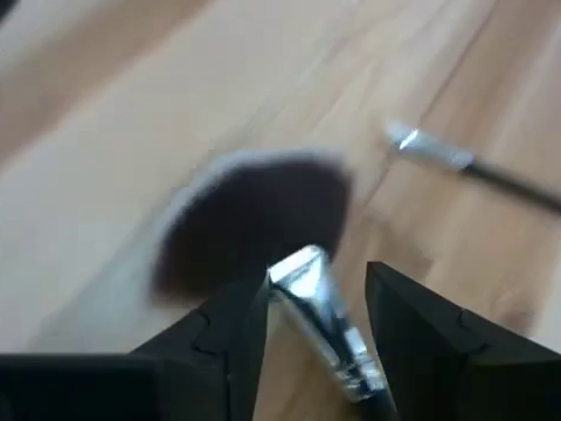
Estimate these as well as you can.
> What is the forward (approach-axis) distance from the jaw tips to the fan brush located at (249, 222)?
The fan brush located at (249, 222) lies ahead of the gripper tips, along the gripper axis, by 1.1 in.
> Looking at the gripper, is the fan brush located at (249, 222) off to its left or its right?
With the gripper as reference, the fan brush located at (249, 222) sits to the left.
